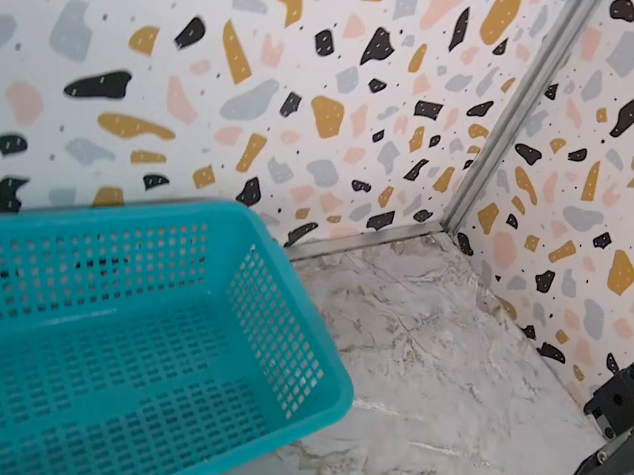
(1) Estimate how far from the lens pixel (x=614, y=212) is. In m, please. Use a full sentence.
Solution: Relative to the camera, pixel (x=614, y=212) sits at a depth of 0.652 m.
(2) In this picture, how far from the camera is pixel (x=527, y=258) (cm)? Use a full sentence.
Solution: In camera coordinates, pixel (x=527, y=258) has a depth of 78.1 cm.
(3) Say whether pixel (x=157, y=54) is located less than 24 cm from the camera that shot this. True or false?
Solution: false
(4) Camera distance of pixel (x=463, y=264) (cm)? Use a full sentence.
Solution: The distance from the camera to pixel (x=463, y=264) is 79.4 cm.
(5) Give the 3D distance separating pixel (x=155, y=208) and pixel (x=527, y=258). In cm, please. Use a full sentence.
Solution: Going straight from pixel (x=155, y=208) to pixel (x=527, y=258) covers 57.3 cm.
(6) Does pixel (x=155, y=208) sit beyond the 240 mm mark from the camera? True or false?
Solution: true
